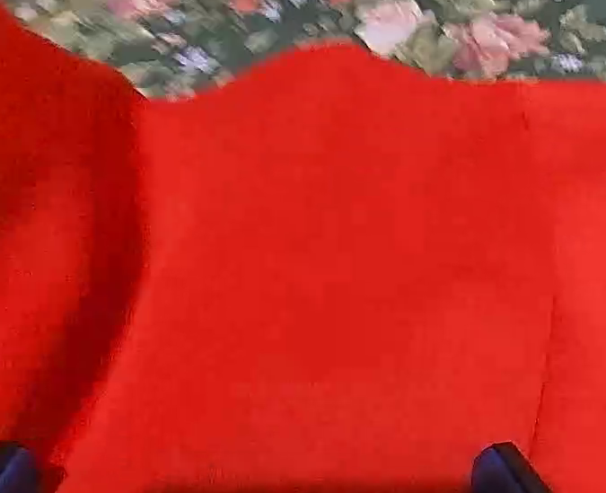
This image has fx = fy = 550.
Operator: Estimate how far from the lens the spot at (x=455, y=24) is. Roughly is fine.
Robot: 26 centimetres
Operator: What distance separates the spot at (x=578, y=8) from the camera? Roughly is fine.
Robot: 23 centimetres
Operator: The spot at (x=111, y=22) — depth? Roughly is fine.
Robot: 35 centimetres
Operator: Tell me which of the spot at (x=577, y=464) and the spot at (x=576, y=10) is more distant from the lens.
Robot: the spot at (x=576, y=10)
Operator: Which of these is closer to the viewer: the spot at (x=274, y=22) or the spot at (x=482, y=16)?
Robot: the spot at (x=482, y=16)
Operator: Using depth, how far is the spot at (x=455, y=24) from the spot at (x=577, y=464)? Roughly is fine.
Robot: 22 centimetres
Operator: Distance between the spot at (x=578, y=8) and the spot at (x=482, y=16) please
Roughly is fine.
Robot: 5 centimetres
